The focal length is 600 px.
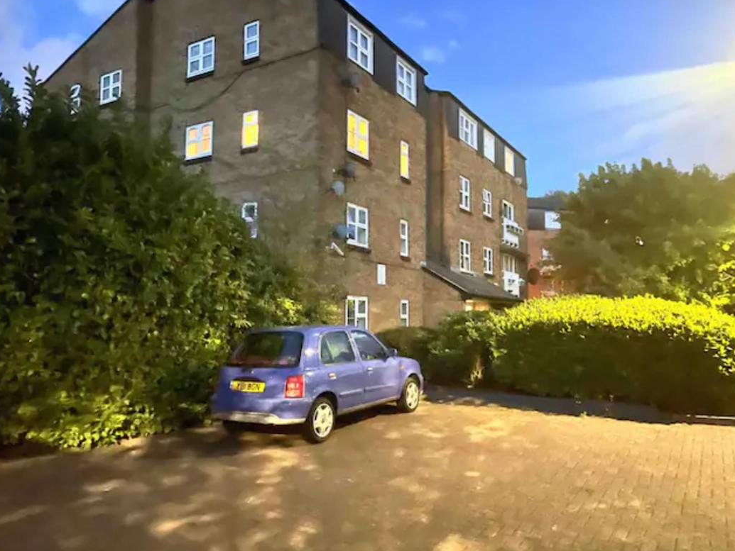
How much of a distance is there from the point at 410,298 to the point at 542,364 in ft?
32.9

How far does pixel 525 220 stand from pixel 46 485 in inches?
1334

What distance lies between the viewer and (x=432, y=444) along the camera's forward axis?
25.8ft

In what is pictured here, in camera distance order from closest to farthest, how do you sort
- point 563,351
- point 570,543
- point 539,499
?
point 570,543 < point 539,499 < point 563,351

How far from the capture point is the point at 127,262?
7.78 m

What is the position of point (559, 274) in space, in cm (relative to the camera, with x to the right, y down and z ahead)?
(681, -3, 2109)

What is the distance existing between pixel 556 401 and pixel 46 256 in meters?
9.06

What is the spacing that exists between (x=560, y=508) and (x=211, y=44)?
19308mm

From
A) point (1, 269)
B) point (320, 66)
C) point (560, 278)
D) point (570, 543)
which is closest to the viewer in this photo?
point (570, 543)

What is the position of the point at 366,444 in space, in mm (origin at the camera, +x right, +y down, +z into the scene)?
(-9, 2227, 7848)

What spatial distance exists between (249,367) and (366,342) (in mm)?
2131

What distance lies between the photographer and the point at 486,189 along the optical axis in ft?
98.8

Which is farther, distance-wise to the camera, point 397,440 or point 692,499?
point 397,440

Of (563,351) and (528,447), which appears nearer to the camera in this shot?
(528,447)

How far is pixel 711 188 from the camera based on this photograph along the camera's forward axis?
737 inches

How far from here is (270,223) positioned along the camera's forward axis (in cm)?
1382

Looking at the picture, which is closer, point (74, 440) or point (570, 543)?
point (570, 543)

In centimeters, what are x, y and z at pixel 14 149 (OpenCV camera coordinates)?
(-427, -153, 719)

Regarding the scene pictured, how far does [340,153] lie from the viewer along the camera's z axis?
18.4 metres

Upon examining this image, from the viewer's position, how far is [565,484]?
6101 mm

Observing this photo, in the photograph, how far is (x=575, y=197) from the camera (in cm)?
2093

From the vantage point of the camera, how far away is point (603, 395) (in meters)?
11.3

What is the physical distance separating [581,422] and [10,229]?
337 inches
